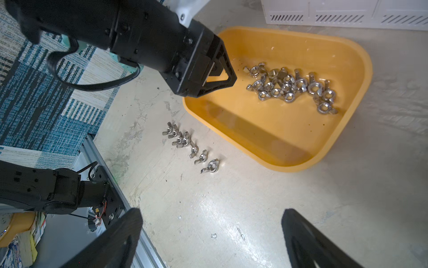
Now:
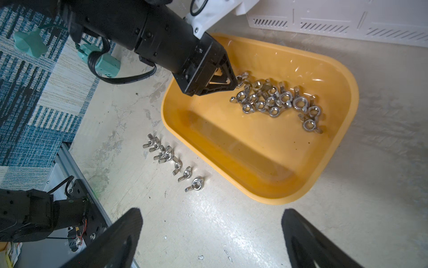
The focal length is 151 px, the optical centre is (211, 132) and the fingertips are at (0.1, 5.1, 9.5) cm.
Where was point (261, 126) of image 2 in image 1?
[277, 111]
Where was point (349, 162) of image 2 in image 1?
[364, 141]
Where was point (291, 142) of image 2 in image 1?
[306, 125]
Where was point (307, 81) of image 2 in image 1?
[321, 67]
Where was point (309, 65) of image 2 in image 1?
[321, 50]
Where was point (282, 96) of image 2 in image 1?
[297, 82]
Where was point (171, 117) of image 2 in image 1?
[192, 105]
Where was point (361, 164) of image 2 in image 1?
[376, 142]
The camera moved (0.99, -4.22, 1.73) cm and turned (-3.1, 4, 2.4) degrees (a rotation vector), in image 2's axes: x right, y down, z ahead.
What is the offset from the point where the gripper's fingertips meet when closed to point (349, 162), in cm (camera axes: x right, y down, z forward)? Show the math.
Match in image 1: (364, 141)
Lens distortion: small
With the camera's turn undone = (364, 141) rotated by (3.1, -4, -2.4) degrees = (344, 127)
Parallax in y = 127 - 162 = -35 px
Pixels from centre = 127 - 132 = -5 px
Depth = (focal length * move down - pixels from centre * move ahead) / parallax = (151 * (-4.22) - (-5) * 1.73) / (-35) = (-637.22 - (-8.65)) / (-35) = -628.57 / (-35) = 18.0 cm
Right of the camera ~ 16.5 cm
Down from the camera ~ 3.4 cm
Offset = (right, down, depth) - fingertips = (16.5, 3.4, 18.0) - (0.1, 5.1, 9.5) = (16.4, -1.7, 8.5) cm
Is that point where the fingertips would close? no
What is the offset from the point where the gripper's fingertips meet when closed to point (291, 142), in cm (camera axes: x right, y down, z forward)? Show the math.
Match in image 1: (306, 125)
Lens distortion: small
With the camera's turn undone = (306, 125) rotated by (3.1, -4, -2.4) degrees = (292, 114)
Parallax in y = 114 - 142 = -28 px
Pixels from centre = 114 - 132 = -18 px
Depth = (focal length * move down - pixels from centre * move ahead) / parallax = (151 * (-4.22) - (-18) * 1.73) / (-28) = (-637.22 - (-31.14)) / (-28) = -606.08 / (-28) = 21.6 cm
Right of the camera ~ 11.6 cm
Down from the camera ~ 1.4 cm
Offset = (right, down, depth) - fingertips = (11.6, 1.4, 21.6) - (0.1, 5.1, 9.5) = (11.5, -3.7, 12.1) cm
Is that point where the fingertips would close? no
